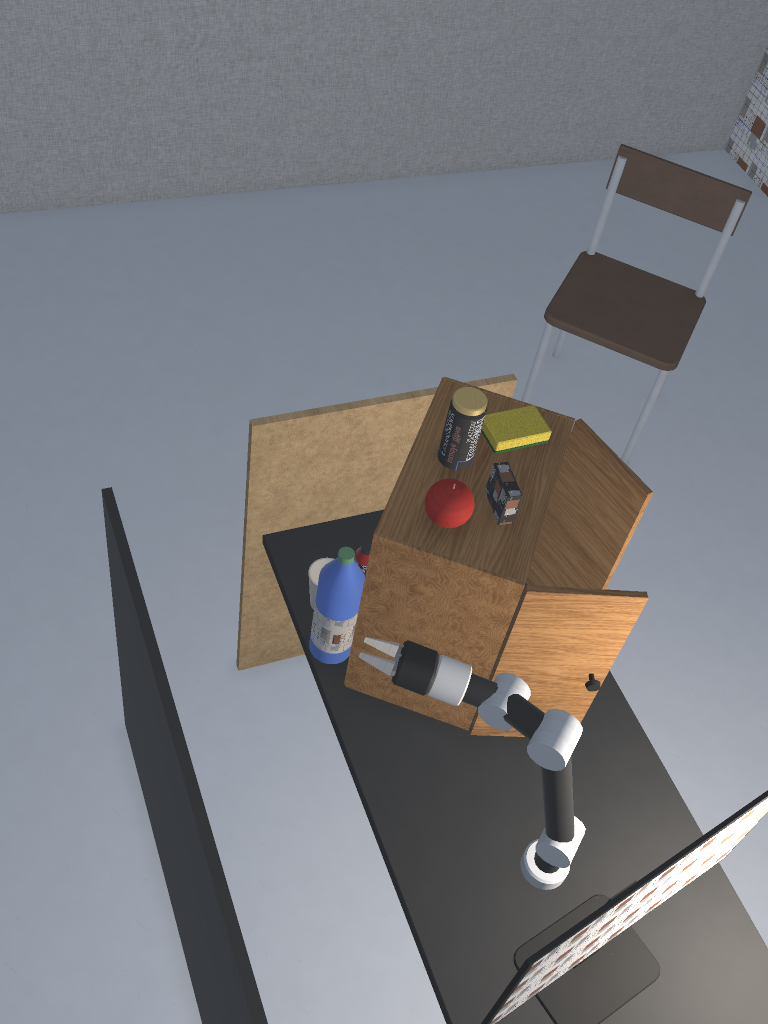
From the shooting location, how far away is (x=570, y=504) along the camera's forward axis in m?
2.157

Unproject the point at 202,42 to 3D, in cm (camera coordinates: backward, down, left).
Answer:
(-383.6, -164.8, 63.7)

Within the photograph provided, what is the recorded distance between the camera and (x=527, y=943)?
188.6 centimetres

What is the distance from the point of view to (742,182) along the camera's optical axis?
16.113 feet

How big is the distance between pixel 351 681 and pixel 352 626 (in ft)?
0.378

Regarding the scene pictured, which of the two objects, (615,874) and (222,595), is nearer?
(615,874)

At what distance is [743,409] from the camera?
12.874ft

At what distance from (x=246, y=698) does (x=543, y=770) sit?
133.1cm

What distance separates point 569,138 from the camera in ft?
15.481

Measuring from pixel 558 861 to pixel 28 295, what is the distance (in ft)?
9.258

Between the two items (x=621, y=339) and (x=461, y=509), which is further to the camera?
(x=621, y=339)

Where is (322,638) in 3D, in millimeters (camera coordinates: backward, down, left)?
(-2144, 248, 121)

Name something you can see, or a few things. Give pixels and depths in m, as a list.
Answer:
- bottle (336, 608): 2.056 m
- box (503, 493): 1.815 m

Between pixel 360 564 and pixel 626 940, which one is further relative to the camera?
pixel 360 564

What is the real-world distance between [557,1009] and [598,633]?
628mm

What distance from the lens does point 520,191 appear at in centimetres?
463.1

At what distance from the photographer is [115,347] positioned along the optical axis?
370.4cm

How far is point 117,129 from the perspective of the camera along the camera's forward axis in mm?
3978
